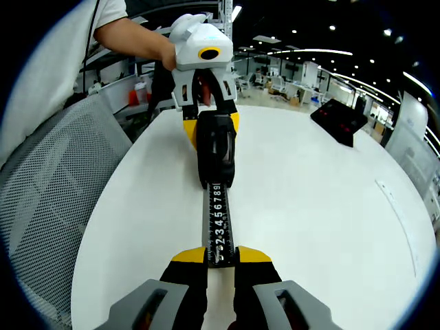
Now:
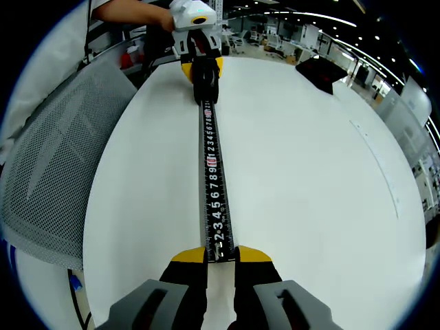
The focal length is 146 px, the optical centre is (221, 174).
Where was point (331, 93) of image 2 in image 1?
[351, 145]
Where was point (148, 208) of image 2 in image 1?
out of view
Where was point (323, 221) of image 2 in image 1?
out of view
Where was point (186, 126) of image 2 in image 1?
[186, 229]
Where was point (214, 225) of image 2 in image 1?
moved
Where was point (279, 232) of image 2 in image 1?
out of view
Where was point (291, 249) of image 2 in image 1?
out of view
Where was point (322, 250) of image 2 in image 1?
out of view
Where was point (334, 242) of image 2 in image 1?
out of view
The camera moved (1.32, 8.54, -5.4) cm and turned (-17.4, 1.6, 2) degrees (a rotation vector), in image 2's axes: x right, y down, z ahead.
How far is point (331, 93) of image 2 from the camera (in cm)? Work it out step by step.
In image 1: (351, 145)
Lens distortion: too large to triangulate
Estimated depth: about 35.0 cm
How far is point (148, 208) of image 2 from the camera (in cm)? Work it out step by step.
In image 1: out of view, so can't triangulate
Estimated depth: about 14.0 cm
